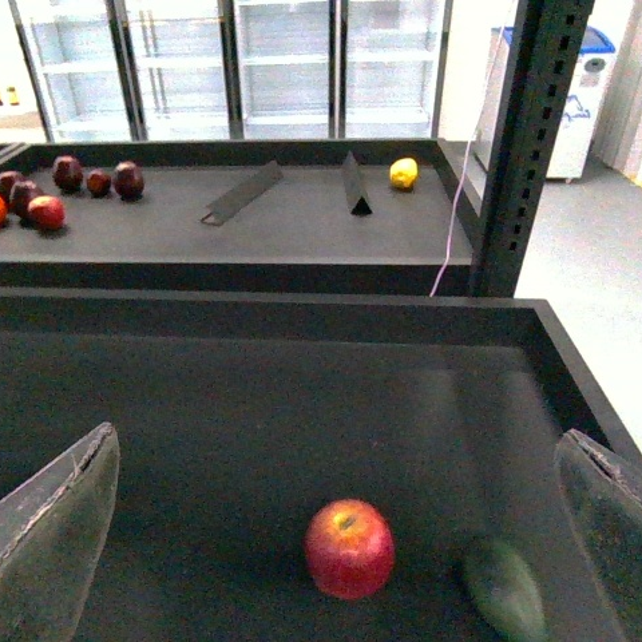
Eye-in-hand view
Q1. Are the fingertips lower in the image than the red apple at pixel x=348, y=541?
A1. No.

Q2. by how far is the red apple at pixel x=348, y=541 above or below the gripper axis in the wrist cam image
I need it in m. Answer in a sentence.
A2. I'd say 0.321 m down.

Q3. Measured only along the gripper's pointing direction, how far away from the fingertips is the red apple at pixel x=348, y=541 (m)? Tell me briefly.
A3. Approximately 0.230 m.

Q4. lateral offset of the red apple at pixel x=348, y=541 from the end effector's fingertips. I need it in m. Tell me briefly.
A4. Roughly 0.039 m right for the red apple at pixel x=348, y=541.

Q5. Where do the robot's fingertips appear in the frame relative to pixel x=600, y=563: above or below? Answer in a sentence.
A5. The robot's fingertips appear above pixel x=600, y=563 in the frame.

